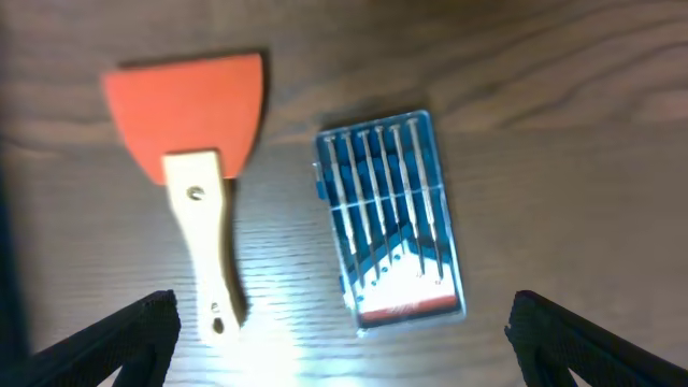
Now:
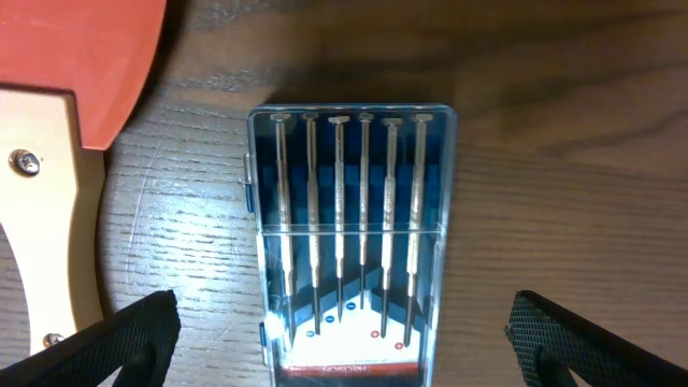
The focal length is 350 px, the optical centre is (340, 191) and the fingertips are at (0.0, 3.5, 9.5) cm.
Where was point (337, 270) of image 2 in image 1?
[382, 228]
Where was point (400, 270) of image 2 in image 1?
[423, 221]
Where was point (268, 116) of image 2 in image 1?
[323, 139]
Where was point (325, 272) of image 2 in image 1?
[374, 231]
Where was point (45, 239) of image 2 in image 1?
[206, 237]
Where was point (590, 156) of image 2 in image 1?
[526, 123]
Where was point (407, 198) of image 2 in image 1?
[415, 172]
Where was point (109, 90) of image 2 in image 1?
[236, 143]
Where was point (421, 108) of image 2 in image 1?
[410, 115]
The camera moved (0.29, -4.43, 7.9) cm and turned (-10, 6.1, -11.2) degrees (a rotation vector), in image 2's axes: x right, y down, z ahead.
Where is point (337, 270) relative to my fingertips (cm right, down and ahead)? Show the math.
Same point in image 1: (382, 228)
Lens distortion: small
Without the rotation = (382, 228) rotated by (10, -6.1, 11.2) degrees = (343, 171)
Shift in y = 171 − 270 = -99 px
Pixels from centre = 171 − 191 = -20 px
Depth = (focal length × move down − pixels from centre × move ahead) / shift = (350 × (-4.43) − (-20) × 7.9) / (-99) = (-1550.5 − (-158)) / (-99) = -1392.5 / (-99) = 14.1 cm
Right of the camera = (x − centre x) × depth / focal length = (337 − 340) × 14.1 / 350 = -0.1 cm
Down from the camera = (y − centre y) × depth / focal length = (270 − 191) × 14.1 / 350 = 3.2 cm
Offset = (right, down, depth) − fingertips = (-0.1, 3.2, 14.1) − (0.0, 3.5, 9.5) = (-0.1, -0.3, 4.6) cm
Would the fingertips close on that exact spot? no
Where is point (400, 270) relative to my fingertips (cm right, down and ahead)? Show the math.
Same point in image 1: (423, 221)
Lens distortion: small
Without the rotation = (423, 221) rotated by (10, -6.1, 11.2) degrees = (383, 172)
Shift in y = 172 − 270 = -98 px
Pixels from centre = 172 − 191 = -19 px
Depth = (focal length × move down − pixels from centre × move ahead) / shift = (350 × (-4.43) − (-19) × 7.9) / (-98) = (-1550.5 − (-150.1)) / (-98) = -1400.4 / (-98) = 14.3 cm
Right of the camera = (x − centre x) × depth / focal length = (400 − 340) × 14.3 / 350 = 2.5 cm
Down from the camera = (y − centre y) × depth / focal length = (270 − 191) × 14.3 / 350 = 3.2 cm
Offset = (right, down, depth) − fingertips = (2.5, 3.2, 14.3) − (0.0, 3.5, 9.5) = (2.5, -0.3, 4.8) cm
Would the fingertips close on that exact spot? no
